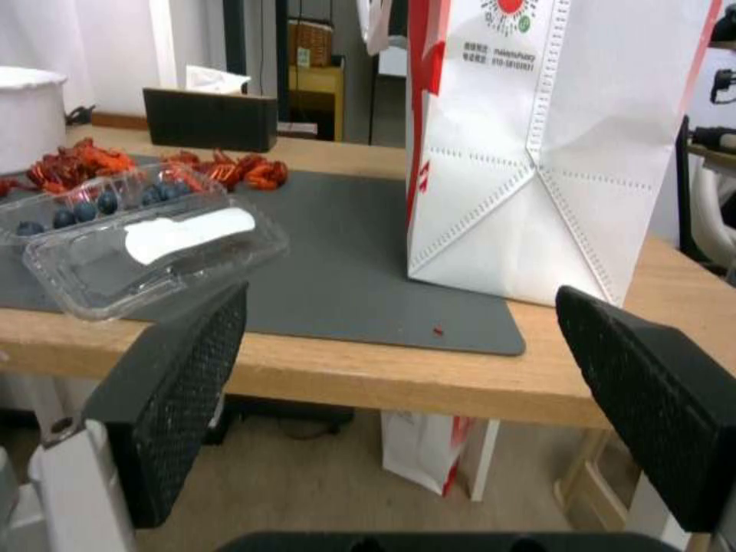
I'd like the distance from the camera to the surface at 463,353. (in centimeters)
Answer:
about 29.1 cm
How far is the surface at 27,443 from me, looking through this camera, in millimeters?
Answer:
about 1134 mm
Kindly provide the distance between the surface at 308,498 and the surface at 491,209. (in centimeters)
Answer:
about 95.7 cm
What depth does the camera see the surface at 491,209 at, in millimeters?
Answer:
about 339 mm
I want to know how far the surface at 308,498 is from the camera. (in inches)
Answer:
about 42.5 in
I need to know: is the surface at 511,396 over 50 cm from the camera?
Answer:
no
